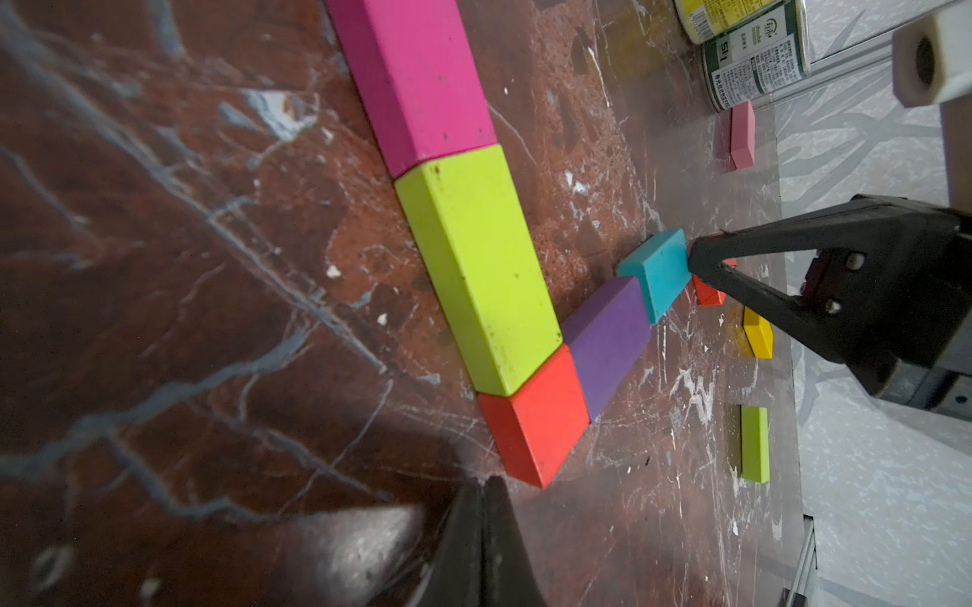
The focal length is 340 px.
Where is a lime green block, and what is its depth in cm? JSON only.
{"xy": [457, 194], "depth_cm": 8.4}
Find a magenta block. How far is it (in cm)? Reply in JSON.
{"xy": [403, 39], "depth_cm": 7.6}
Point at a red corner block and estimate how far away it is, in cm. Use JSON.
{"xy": [538, 420], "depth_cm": 9.9}
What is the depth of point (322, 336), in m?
0.075
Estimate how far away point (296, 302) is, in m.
0.072
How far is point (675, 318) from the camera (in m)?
0.216
